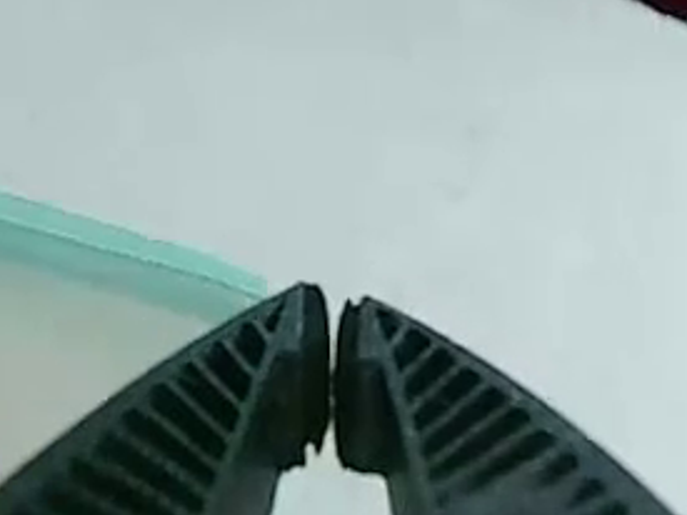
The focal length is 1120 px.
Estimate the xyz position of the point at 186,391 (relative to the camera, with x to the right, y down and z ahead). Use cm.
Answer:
(-1.6, 1.3, 11.8)

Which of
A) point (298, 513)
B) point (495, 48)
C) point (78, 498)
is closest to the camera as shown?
point (78, 498)

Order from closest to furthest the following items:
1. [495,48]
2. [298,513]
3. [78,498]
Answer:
[78,498], [298,513], [495,48]

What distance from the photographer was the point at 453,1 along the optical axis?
505 millimetres

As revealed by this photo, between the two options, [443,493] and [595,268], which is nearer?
[443,493]

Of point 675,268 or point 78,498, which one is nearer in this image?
point 78,498

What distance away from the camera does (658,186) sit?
0.481 meters

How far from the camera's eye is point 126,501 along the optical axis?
0.101 metres

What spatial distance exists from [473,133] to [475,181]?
25 mm

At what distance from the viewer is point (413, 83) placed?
467 mm

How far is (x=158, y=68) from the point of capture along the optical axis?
0.426 meters

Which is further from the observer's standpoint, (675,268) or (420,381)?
(675,268)

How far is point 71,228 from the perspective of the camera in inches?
14.75

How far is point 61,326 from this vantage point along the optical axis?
355 mm

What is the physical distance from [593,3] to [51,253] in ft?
0.987

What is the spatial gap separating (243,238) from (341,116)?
0.076 metres

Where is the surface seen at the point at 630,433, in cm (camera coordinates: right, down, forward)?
(10.3, 6.3, 40.5)

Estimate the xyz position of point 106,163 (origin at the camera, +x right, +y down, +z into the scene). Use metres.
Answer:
(-0.082, -0.033, 0.395)

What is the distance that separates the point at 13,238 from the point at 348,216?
0.118 m

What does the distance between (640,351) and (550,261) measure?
4.8cm

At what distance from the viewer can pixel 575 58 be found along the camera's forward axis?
51.0 centimetres

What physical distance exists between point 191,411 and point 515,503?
3.4 centimetres

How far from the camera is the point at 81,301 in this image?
1.187 feet
